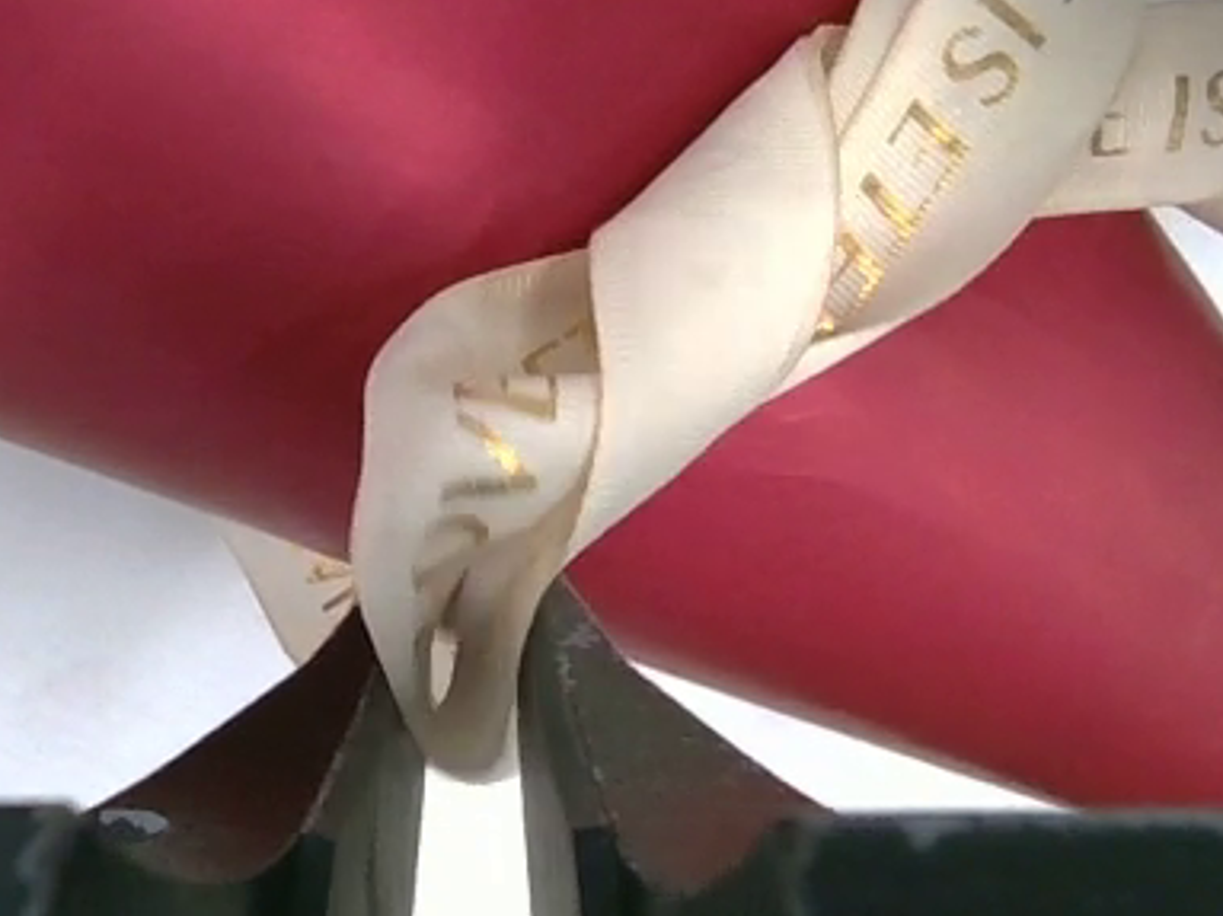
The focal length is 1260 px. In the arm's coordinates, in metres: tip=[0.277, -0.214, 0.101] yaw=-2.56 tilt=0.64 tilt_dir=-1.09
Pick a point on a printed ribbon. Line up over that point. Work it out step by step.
Printed ribbon: at (1004, 87)
Spot straight below the gripper: (469, 588)
Gap right in the picture ≈ 0.058 m
Gap up in the picture ≈ 0.058 m
Picture right, in the arm's axes = (cos(yaw), sin(yaw)) = (cos(-2.56), sin(-2.56)) = (-0.836, -0.549)
Picture up, in the arm's axes = (-sin(yaw), cos(yaw)) = (0.549, -0.836)
Move = gap right × picture right + gap up × picture up = 0.058 × (-0.836, -0.549) + 0.058 × (0.549, -0.836) = (-0.017, -0.080) m
New position = tip + move = (0.277, -0.214) + (-0.017, -0.080) = (0.260, -0.294) m
Length of the move = √((-0.017)² + (-0.080)²) = 0.082 m
Lined up to begin with (within 0.02 m)? 0.082 ≥ 0.02, so no
